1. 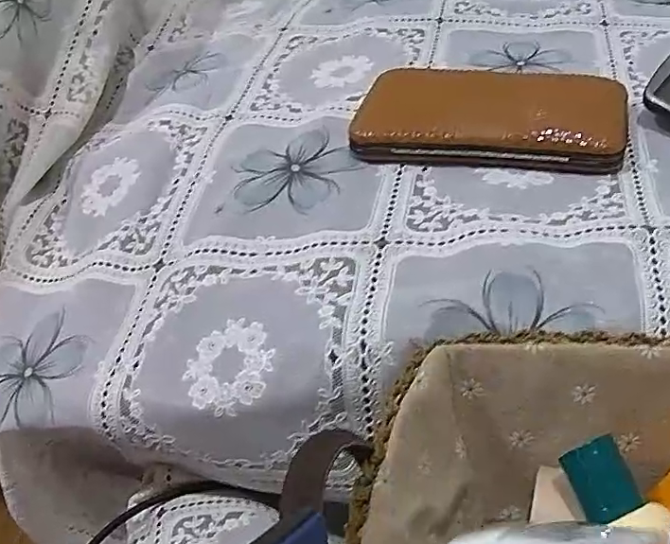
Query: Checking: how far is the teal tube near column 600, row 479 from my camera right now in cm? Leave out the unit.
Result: 23.1
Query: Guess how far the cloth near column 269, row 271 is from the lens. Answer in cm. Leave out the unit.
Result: 34.0
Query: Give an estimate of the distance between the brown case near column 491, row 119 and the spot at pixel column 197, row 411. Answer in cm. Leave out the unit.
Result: 21.3
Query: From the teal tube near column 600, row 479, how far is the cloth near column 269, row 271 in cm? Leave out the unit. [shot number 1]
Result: 18.2
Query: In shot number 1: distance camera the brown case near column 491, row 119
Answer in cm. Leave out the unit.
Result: 36.9
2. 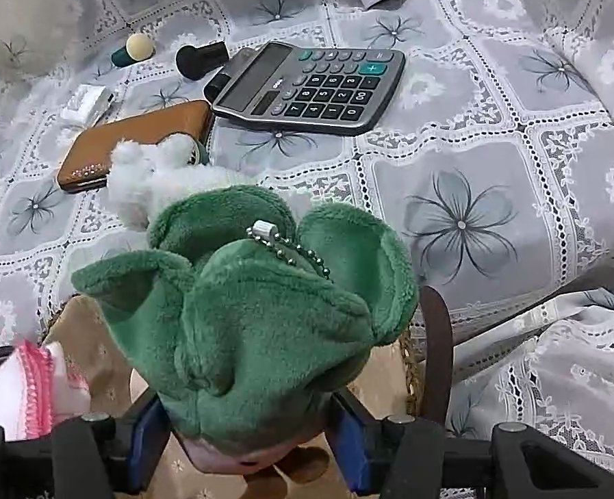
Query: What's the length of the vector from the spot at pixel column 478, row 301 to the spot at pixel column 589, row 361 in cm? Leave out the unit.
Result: 8.1
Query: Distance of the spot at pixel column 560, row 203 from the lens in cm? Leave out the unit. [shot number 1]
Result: 33.0
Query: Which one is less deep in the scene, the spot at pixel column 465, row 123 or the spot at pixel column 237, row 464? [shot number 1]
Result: spot at pixel column 237, row 464
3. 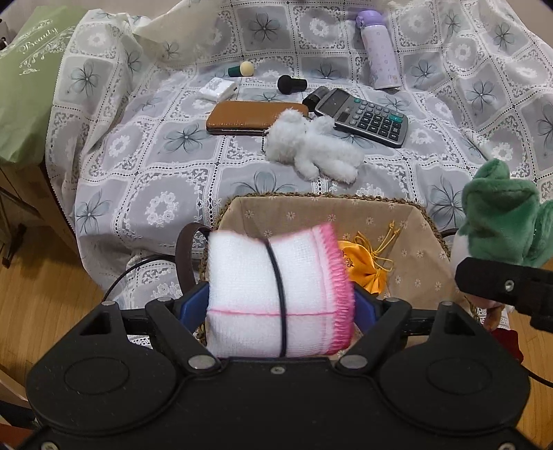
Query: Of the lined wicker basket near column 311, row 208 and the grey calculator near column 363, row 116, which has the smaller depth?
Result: lined wicker basket
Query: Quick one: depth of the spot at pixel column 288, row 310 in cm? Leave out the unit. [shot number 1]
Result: 31.5
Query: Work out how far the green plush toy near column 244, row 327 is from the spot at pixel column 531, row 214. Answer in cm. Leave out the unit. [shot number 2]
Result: 24.9
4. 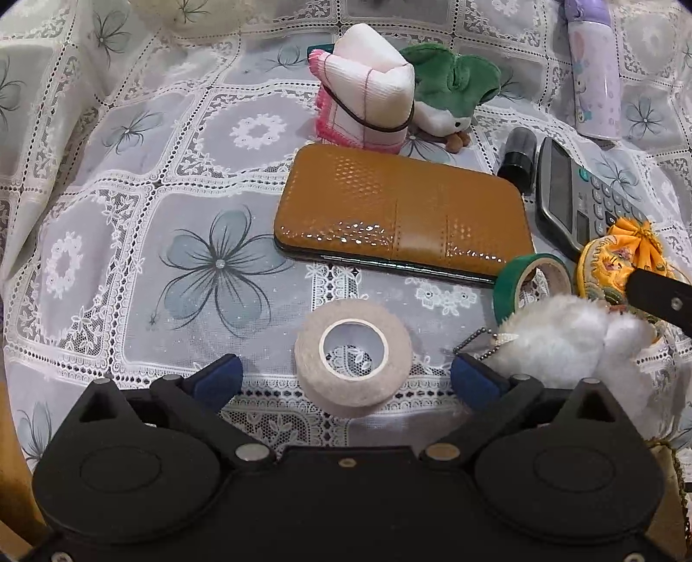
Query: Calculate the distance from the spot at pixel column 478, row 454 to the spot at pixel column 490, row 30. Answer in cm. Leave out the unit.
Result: 37.5
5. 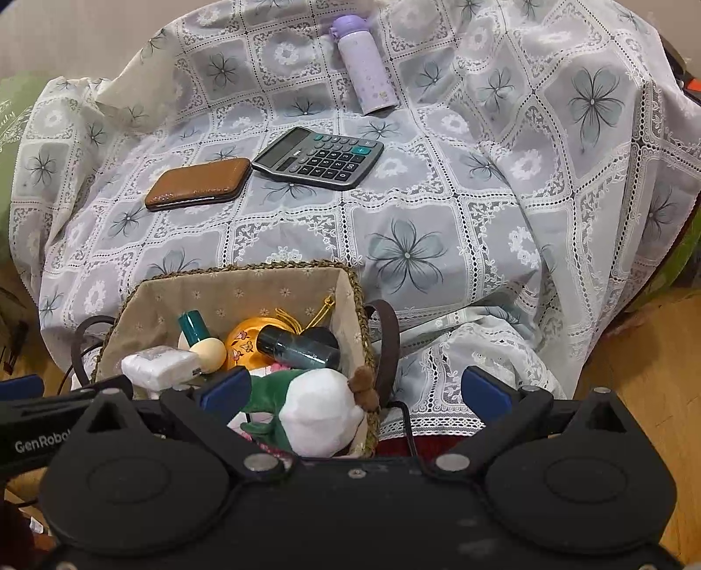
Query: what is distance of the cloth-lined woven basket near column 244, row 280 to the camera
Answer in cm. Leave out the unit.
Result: 29.7
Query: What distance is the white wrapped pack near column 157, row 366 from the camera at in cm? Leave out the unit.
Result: 21.0
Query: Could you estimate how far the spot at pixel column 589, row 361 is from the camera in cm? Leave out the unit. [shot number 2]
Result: 27.0
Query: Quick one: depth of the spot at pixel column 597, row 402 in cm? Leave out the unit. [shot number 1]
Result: 26.3
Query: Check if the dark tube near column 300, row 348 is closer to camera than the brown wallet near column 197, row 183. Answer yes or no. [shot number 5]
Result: Yes
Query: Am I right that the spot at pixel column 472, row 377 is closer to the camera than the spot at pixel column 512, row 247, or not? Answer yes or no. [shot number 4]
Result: Yes
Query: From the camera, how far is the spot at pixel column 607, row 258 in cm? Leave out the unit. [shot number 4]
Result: 14.8
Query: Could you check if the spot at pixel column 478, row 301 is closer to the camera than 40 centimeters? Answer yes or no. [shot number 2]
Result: Yes
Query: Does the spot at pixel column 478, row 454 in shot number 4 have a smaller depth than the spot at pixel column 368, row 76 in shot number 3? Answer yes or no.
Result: Yes
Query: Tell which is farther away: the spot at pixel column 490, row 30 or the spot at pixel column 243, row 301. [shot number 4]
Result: spot at pixel column 490, row 30
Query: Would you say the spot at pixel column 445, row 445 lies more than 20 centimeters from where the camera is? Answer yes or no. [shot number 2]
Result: No
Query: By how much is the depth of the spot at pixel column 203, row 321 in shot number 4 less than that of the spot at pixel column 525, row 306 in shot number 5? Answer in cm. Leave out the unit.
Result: 15.8
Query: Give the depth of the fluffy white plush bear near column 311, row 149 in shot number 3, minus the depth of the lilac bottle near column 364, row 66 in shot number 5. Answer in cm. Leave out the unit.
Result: -16.4
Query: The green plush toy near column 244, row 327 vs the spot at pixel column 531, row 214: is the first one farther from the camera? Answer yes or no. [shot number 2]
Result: No
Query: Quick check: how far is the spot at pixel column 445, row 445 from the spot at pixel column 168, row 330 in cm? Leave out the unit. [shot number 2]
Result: 6.3
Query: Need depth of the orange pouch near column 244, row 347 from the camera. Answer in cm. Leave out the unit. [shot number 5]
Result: 28.0
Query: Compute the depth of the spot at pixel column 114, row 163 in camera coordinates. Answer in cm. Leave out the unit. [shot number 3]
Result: 33.4
